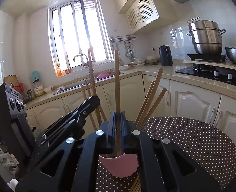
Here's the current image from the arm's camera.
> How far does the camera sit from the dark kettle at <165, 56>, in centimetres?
86.5
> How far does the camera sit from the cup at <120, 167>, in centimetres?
15.1
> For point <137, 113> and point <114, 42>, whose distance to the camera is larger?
point <114, 42>
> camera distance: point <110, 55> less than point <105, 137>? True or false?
False.
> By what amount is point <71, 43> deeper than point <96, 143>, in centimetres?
117.3
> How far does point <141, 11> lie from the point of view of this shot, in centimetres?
82.9
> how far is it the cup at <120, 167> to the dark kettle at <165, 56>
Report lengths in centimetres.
103.0
